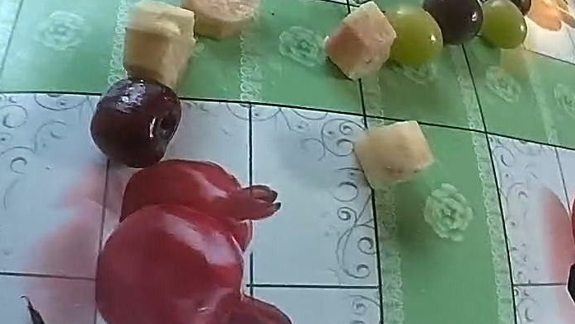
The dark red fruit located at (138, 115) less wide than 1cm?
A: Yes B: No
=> B: No
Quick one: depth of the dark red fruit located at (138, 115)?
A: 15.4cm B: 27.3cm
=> A: 15.4cm
